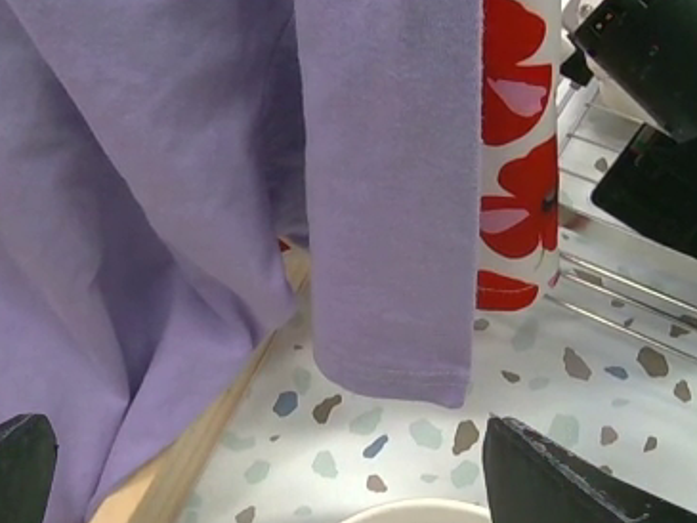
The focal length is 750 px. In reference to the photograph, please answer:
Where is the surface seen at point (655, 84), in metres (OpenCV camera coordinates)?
(0.097, -0.056, 0.246)

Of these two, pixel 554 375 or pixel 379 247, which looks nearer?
pixel 379 247

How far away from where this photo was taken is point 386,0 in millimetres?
154

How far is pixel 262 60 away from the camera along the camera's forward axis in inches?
8.82

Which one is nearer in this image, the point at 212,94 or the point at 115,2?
the point at 115,2

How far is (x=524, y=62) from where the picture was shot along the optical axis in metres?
0.240

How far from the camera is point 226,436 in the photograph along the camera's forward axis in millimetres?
387

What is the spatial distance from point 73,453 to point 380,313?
171 mm

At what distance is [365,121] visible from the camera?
184 mm

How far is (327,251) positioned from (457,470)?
0.607ft

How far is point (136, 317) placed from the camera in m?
0.320

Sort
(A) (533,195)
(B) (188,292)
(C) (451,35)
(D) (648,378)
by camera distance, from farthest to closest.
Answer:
(D) (648,378) > (B) (188,292) > (A) (533,195) > (C) (451,35)

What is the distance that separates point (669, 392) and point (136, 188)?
297mm

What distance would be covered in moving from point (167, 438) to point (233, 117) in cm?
16.0

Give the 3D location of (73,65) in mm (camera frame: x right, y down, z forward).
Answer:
(-73, -51, 196)

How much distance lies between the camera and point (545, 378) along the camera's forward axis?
40.0 cm

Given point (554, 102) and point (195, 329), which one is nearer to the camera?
point (554, 102)

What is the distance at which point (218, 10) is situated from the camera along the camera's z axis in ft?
0.660

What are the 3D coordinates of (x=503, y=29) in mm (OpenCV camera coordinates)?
(46, -70, 232)

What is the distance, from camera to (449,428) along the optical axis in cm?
38.5

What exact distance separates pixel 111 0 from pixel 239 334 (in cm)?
16.6

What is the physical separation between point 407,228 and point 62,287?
0.489 ft

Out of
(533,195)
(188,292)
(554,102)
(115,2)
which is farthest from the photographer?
(188,292)
